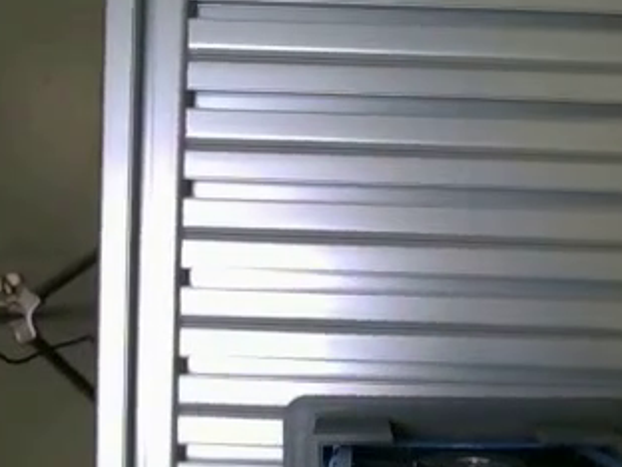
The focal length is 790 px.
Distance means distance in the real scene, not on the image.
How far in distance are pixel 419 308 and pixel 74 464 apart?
0.982 meters

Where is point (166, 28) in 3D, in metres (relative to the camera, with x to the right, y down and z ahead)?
(-0.065, -0.091, 0.374)

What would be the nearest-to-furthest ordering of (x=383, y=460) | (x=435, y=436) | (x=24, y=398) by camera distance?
(x=383, y=460)
(x=435, y=436)
(x=24, y=398)

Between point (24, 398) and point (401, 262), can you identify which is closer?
point (401, 262)

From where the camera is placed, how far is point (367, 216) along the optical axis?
35.8cm

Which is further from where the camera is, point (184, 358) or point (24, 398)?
point (24, 398)

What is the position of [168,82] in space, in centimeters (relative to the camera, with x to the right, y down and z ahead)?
(-6.4, -6.7, 37.1)

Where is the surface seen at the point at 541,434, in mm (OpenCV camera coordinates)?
(97, 84, 317)

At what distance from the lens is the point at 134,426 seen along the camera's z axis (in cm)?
35.9

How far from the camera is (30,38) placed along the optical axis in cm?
126.4

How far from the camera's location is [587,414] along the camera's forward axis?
13.48 inches

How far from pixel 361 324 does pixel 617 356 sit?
0.385 ft

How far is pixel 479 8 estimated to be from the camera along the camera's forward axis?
0.365 m

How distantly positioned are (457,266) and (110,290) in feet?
0.518

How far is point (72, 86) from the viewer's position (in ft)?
4.094

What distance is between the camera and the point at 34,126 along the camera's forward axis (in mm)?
1248

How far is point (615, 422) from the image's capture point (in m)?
0.341

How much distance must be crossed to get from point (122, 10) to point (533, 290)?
8.85 inches

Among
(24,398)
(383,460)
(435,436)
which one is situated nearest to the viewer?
(383,460)

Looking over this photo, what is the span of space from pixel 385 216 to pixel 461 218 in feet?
0.112

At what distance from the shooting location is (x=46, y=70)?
1255 millimetres

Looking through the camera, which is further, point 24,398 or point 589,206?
point 24,398

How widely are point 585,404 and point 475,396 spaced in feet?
0.164
